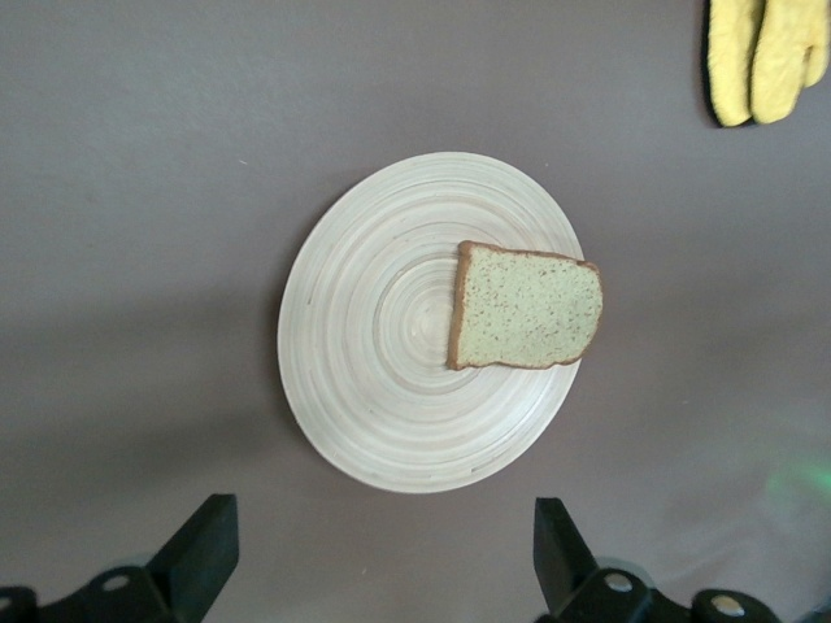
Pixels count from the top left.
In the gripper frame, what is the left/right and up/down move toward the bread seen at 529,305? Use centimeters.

Right by 10.9 cm / up by 4.7 cm

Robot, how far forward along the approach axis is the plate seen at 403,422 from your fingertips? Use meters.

0.285 m

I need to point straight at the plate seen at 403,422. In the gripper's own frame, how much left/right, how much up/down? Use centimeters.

Left by 0.5 cm / down by 5.8 cm

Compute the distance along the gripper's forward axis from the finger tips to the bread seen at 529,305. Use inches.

11.8 in

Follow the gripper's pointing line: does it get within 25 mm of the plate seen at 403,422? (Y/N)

N

